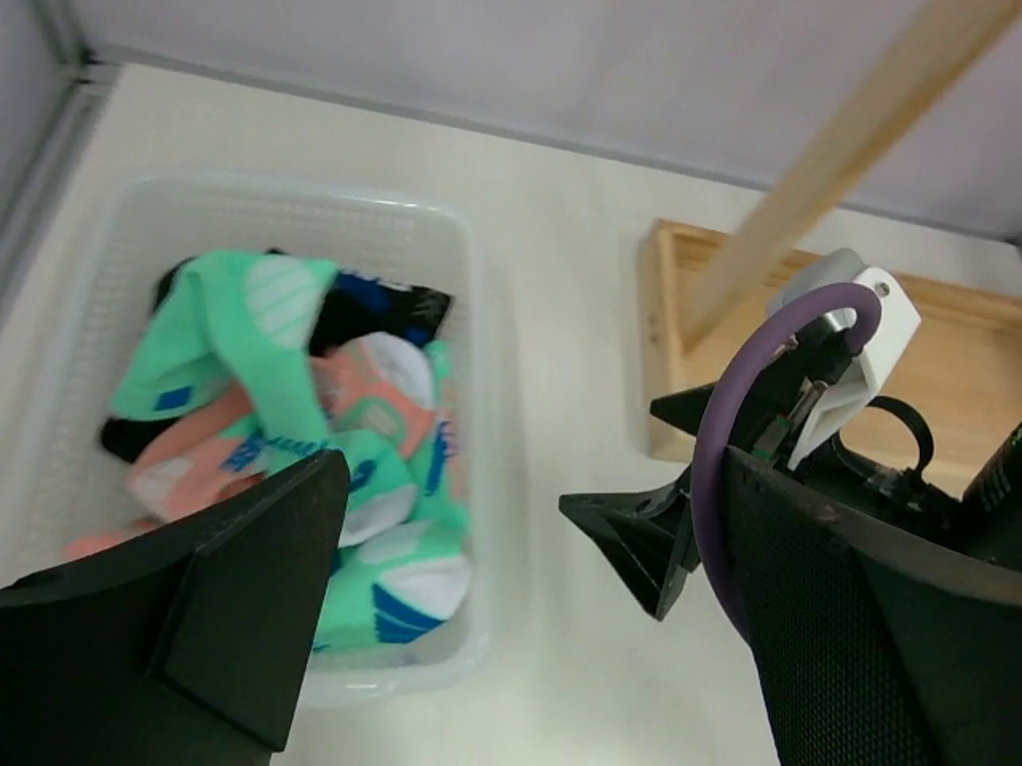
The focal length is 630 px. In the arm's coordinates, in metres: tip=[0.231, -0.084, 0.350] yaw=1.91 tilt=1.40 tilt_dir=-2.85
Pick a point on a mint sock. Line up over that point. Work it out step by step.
Mint sock: pixel (400, 586)
Where the gripper would land: (414, 623)
Gap right in the picture ≈ -0.011 m
Gap up in the picture ≈ 0.017 m
Picture right, in the arm's axes = (cos(yaw), sin(yaw)) = (cos(1.91), sin(1.91)) = (-0.333, 0.943)
Picture up, in the arm's axes = (-sin(yaw), cos(yaw)) = (-0.943, -0.333)
Move = gap right × picture right + gap up × picture up = -0.011 × (-0.333, 0.943) + 0.017 × (-0.943, -0.333) = (-0.012, -0.016) m
New position = tip + move = (0.231, -0.084) + (-0.012, -0.016) = (0.219, -0.100) m
Length of the move = √((-0.012)² + (-0.016)²) = 0.02000 m
Lined up to begin with (within 0.02 m)? 0.02000 ≥ 0.02, so no
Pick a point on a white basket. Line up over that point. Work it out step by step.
White basket: pixel (165, 219)
Where the gripper would land: (414, 623)
Gap right in the picture ≈ -0.205 m
Gap up in the picture ≈ 0.269 m
Picture right, in the arm's axes = (cos(yaw), sin(yaw)) = (cos(1.91), sin(1.91)) = (-0.333, 0.943)
Picture up, in the arm's axes = (-sin(yaw), cos(yaw)) = (-0.943, -0.333)
Move = gap right × picture right + gap up × picture up = -0.205 × (-0.333, 0.943) + 0.269 × (-0.943, -0.333) = (-0.185, -0.283) m
New position = tip + move = (0.231, -0.084) + (-0.185, -0.283) = (0.046, -0.367) m
Length of the move = √((-0.185)² + (-0.283)²) = 0.338 m
Lined up to begin with (within 0.02 m)? 0.338 ≥ 0.02, so no
